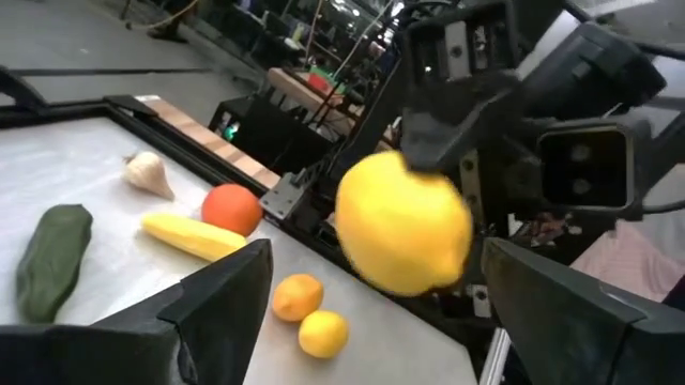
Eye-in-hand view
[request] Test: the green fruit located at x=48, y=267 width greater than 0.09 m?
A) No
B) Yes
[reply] A
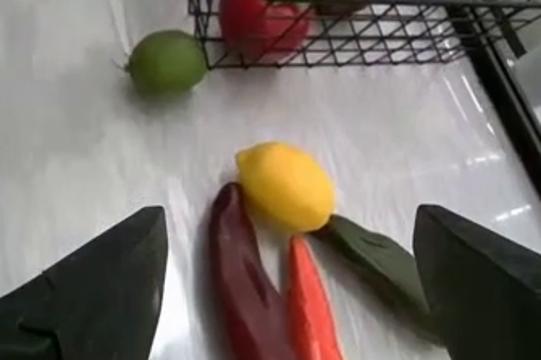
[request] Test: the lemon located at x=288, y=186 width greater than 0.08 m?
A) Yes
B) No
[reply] B
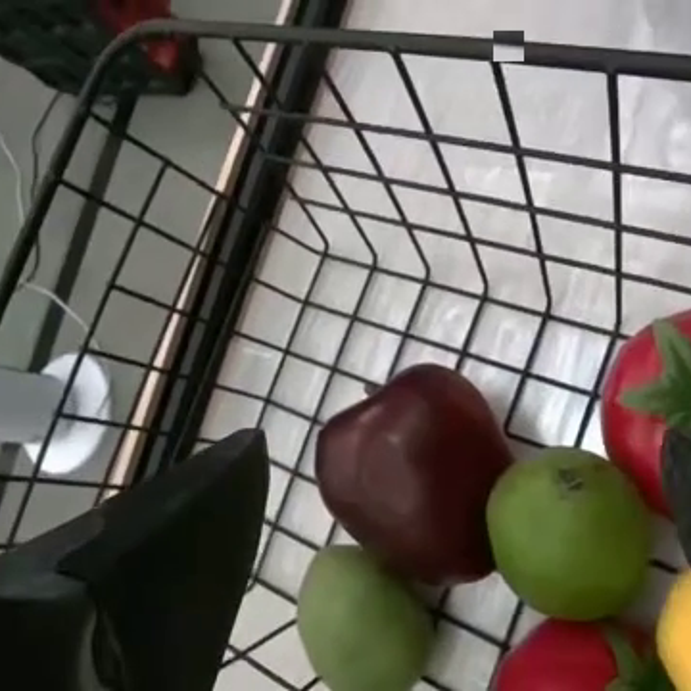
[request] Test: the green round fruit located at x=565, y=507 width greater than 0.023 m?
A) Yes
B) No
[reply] A
